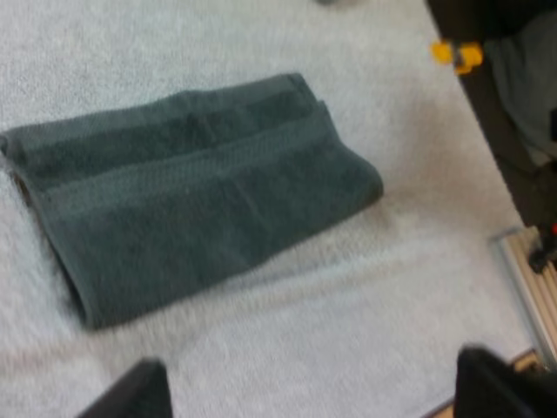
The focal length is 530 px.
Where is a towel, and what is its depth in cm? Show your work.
Pixel: (163, 198)
Edge pixels: (163, 99), (236, 274)
Size in the image = sqrt((236 - 163)^2 + (274 - 99)^2) = 190 px
Actual size: about 14.0 cm
Distance from the camera = focal length * actual size / size in the image = 530 * 14.0 / 190 = 39.1 cm
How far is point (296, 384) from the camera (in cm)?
39.6
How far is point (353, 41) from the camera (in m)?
0.580
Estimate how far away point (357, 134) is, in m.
0.535
